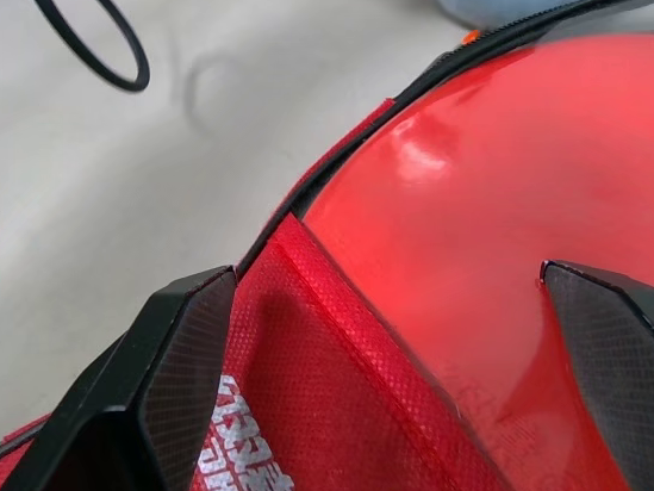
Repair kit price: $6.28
Out of the spot at pixel (x=634, y=306) and the spot at pixel (x=446, y=389), which is closer in? Use a full sentence.
=> Of the two, the spot at pixel (x=634, y=306) and the spot at pixel (x=446, y=389), the one nearest the camera is the spot at pixel (x=634, y=306).
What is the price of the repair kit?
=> The repair kit costs $6.28.
camera to the point at (x=321, y=432) distance pls
Answer in a sentence.
=> The distance between the camera and the point at (x=321, y=432) comes out to 9.7 cm.
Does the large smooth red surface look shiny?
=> Yes, the smooth red surface is glossy and reflects light.
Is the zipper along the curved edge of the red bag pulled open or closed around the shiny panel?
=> Can't tell for certain
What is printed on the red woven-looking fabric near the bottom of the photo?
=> White lettering
